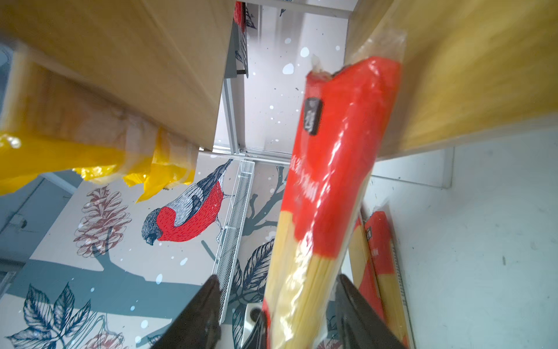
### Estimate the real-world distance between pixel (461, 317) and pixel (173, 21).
As the crow flies, pixel (461, 317) to pixel (173, 21) is 15.7 in.

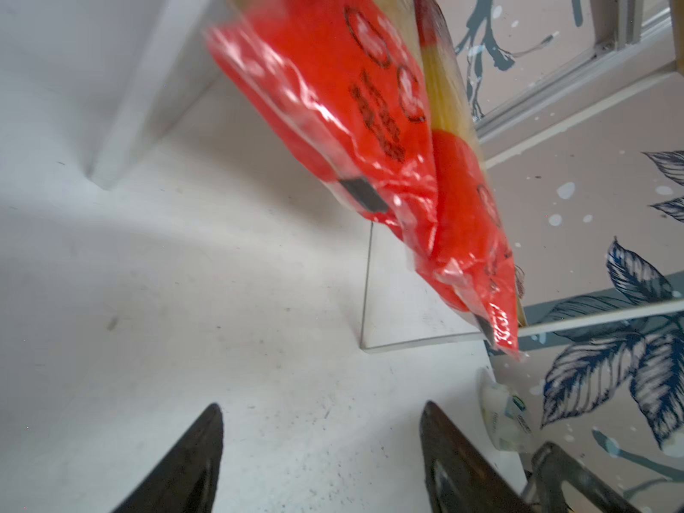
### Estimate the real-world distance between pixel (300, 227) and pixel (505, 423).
As the crow flies, pixel (300, 227) to pixel (505, 423) is 18.3 in.

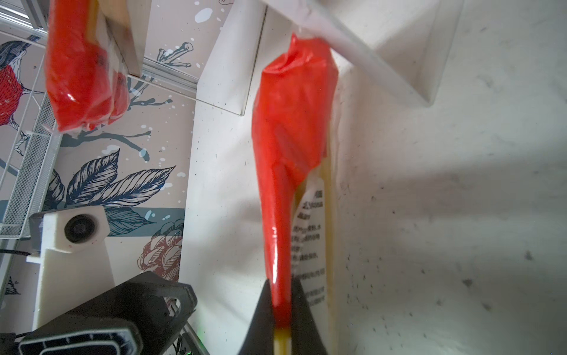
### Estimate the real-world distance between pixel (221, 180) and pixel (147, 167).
As the crow flies, pixel (221, 180) to pixel (147, 167) is 16.8 in.

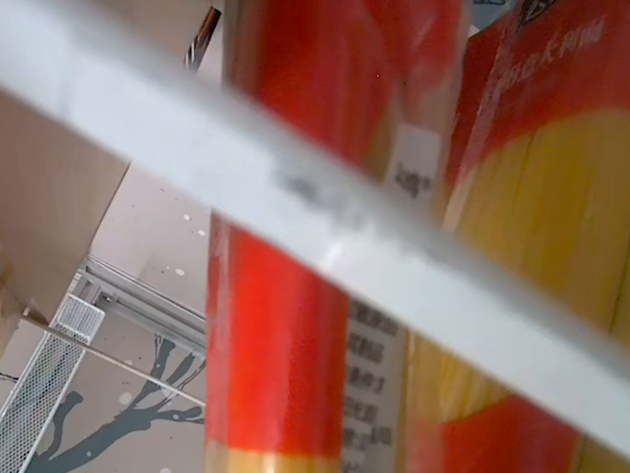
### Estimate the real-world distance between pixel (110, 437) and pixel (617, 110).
As the crow flies, pixel (110, 437) to pixel (617, 110) is 28.2 in.

